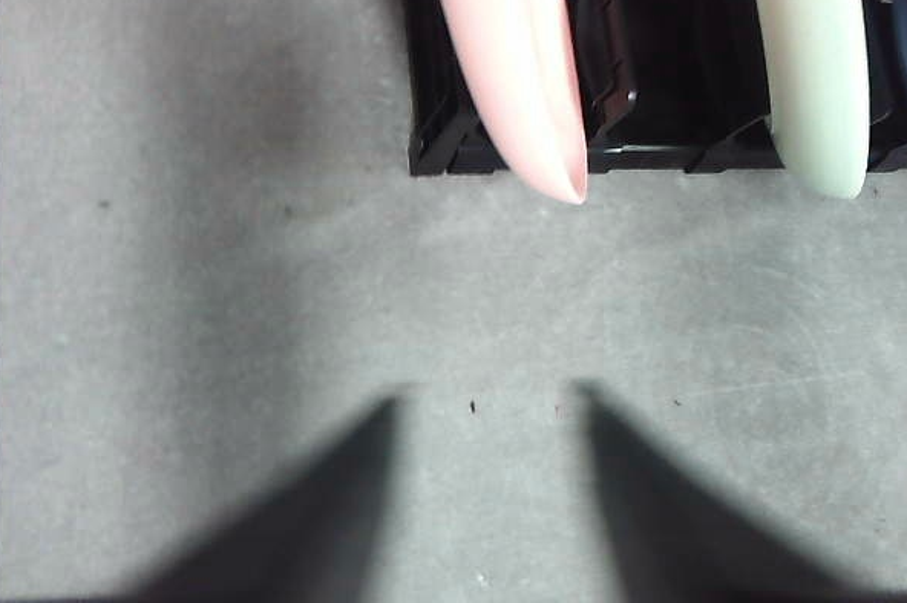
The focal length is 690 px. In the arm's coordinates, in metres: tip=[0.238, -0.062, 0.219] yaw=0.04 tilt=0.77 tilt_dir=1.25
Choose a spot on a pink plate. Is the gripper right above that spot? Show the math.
Pink plate: at (504, 22)
Spot straight below the gripper: (350, 455)
Error right in the picture ≈ 0.024 m
Error up in the picture ≈ 0.129 m
Picture right, in the arm's axes = (cos(yaw), sin(yaw)) = (cos(0.04), sin(0.04)) = (0.999, 0.040)
Picture up, in the arm's axes = (-sin(yaw), cos(yaw)) = (-0.040, 0.999)
Move = error right * picture right + error up * picture up = 0.024 * (0.999, 0.040) + 0.129 * (-0.040, 0.999) = (0.019, 0.130) m
Goal = tip + move = (0.238, -0.062) + (0.019, 0.130) = (0.257, 0.068) m
Length of the move = sqrt(0.019^2 + 0.130^2) = 0.131 m
Lined up (within 0.02 m)? 0.131 >= 0.02, so no
